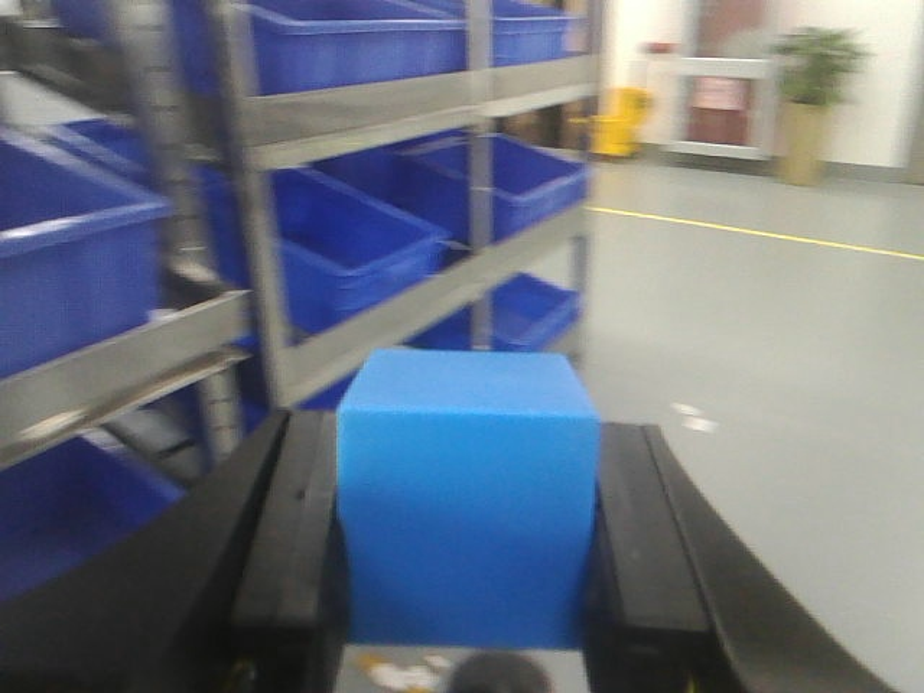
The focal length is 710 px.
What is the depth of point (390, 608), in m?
0.101
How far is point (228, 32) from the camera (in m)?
0.900
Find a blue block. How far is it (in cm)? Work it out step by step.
Position in the image: (467, 451)
Endpoints: (338, 495), (594, 502)
Span in pixels = √((594 − 338)² + (502 − 495)²) = 256 px
True span ≈ 3.4 cm
Distance = focal length × true span / span in pixels = 710 × 3.4 / 256 = 9.4 cm
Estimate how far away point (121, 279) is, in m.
0.782
